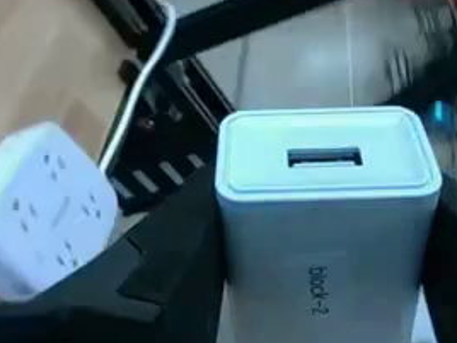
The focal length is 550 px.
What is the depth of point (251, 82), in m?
2.908
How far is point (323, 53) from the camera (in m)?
4.279
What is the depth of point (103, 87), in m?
0.537
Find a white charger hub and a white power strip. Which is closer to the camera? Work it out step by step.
White charger hub: pixel (326, 171), depth: about 8.9 cm
White power strip: pixel (28, 224), depth: about 36.1 cm
Comparison: 8.9 < 36.1
Closer to the camera: white charger hub
